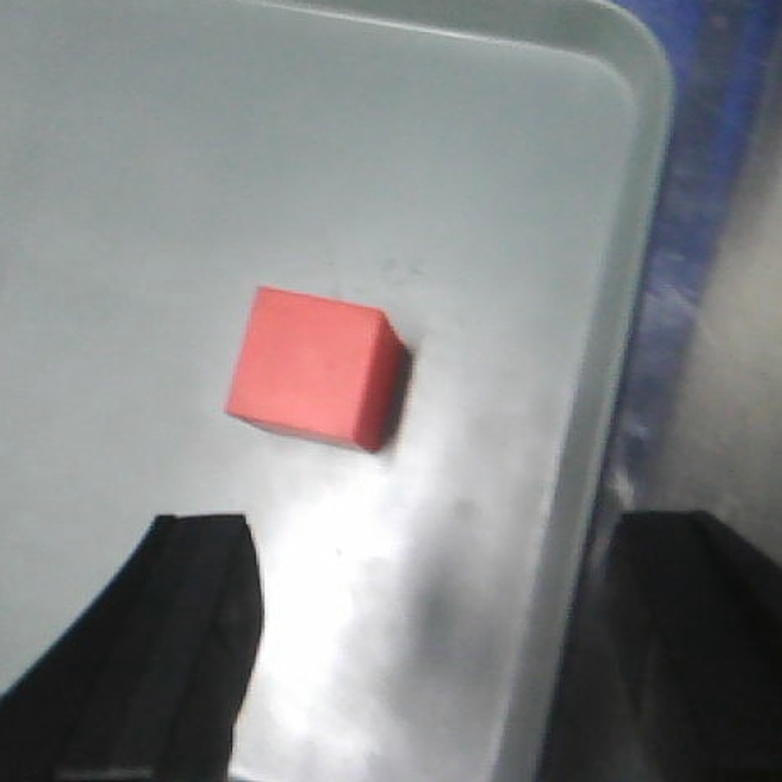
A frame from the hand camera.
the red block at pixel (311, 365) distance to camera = 214 mm
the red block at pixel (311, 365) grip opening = 36 mm
